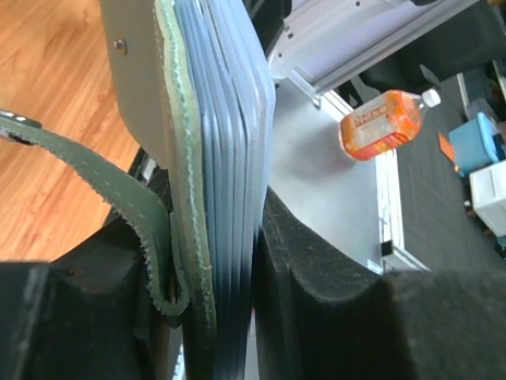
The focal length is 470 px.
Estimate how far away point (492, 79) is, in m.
4.816
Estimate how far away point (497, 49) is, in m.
2.366
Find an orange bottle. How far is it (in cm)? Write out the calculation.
Position in the image: (381, 126)
Edge pixels: (341, 144), (439, 95)
Size in pixels = sqrt((439 - 341)^2 + (144 - 95)^2) = 110 px
Physical size: about 20.7 cm
Distance from the camera = focal length * physical size / size in pixels = 470 * 20.7 / 110 = 88.4 cm
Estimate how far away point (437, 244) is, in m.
3.067
